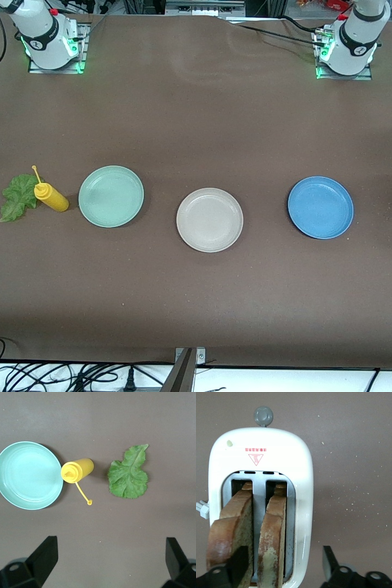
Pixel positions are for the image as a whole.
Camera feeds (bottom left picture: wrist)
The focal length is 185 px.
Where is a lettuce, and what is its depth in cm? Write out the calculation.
Pixel: (129, 473)
Edge pixels: (127, 498), (128, 449)
Size in pixels = sqrt((128 - 127)**2 + (498 - 449)**2) = 49 px
Physical size ~ 14.2 cm
Depth = focal length * physical size / size in pixels = 185 * 14.2 / 49 = 53.6 cm
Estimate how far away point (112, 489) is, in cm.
53.6
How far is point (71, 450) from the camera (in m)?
0.531
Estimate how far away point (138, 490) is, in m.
0.541
